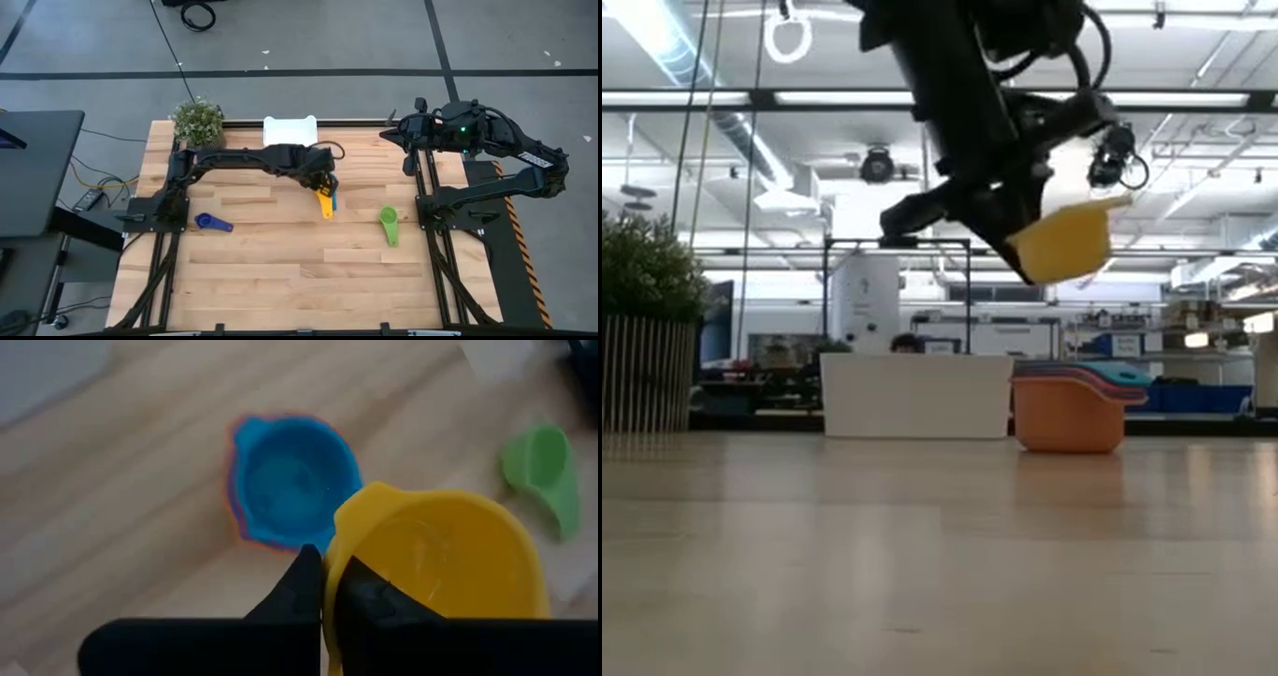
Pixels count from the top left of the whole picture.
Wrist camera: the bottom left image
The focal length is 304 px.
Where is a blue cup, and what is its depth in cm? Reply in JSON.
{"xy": [296, 481], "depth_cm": 20.1}
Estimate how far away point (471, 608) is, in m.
0.11
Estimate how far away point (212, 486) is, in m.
0.22
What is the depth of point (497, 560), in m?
0.11
